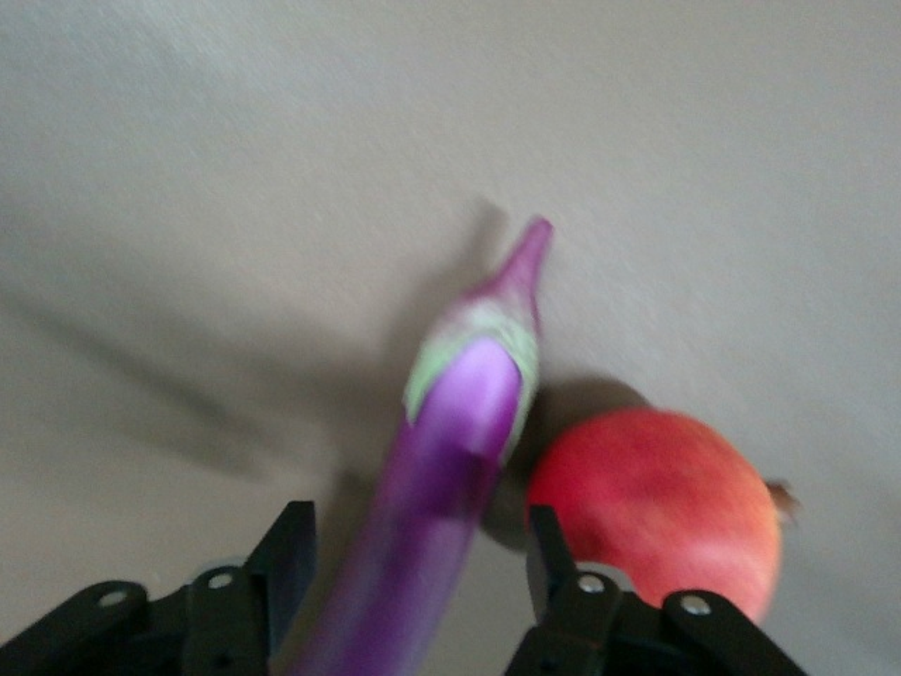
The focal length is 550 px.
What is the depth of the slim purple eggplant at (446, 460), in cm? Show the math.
Real size ≈ 3.1 cm
Opposite edges: (395, 439), (496, 480)
Size in pixels = √((496 − 395)² + (480 − 439)²) = 109 px
Depth = focal length × real size ÷ size in pixels = 550 × 3.1 ÷ 109 = 15.6 cm
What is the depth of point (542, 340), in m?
0.20
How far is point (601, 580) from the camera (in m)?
0.11
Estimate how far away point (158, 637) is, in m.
0.10
